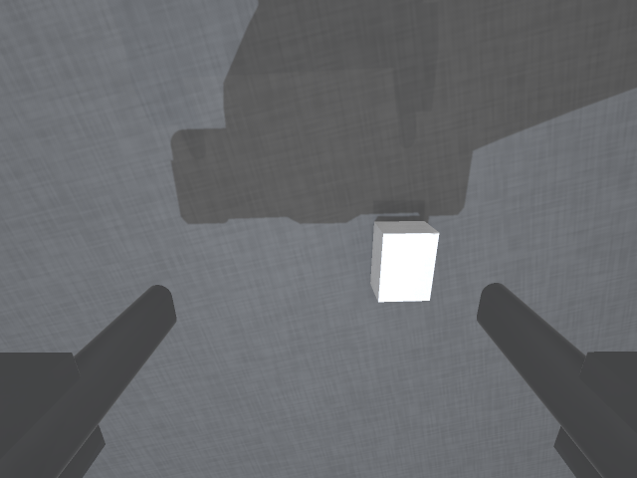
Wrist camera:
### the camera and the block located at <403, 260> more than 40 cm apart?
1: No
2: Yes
1

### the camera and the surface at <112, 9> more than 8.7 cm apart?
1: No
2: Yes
2

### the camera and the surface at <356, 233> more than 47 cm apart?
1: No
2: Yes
1

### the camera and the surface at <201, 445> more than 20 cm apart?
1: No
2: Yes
2

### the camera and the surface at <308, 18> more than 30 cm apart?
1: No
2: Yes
1

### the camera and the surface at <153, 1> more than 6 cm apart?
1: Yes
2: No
1

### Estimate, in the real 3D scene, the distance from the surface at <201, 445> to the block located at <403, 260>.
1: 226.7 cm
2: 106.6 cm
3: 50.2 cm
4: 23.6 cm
4

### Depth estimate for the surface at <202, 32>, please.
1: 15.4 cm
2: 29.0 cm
1

